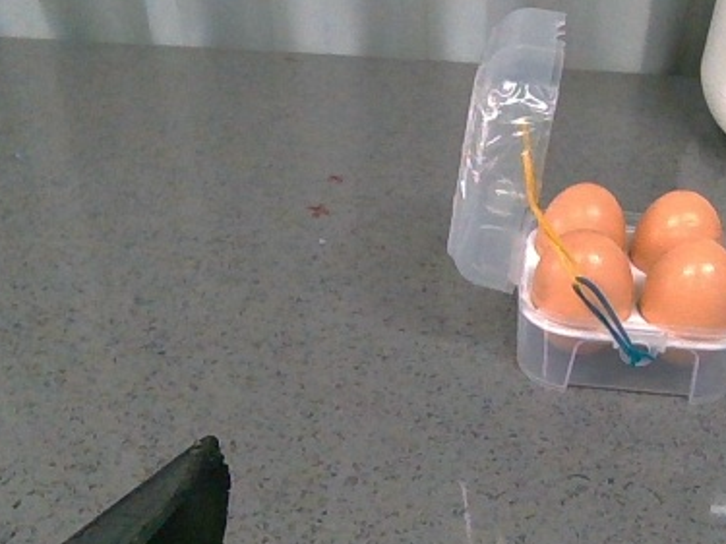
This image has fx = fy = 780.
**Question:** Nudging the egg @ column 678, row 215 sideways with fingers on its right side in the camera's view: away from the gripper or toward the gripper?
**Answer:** toward the gripper

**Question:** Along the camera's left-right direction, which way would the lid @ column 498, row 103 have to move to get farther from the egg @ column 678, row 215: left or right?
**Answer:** left

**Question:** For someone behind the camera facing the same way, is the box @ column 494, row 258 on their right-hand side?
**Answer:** yes

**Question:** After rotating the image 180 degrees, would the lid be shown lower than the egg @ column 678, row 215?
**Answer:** yes

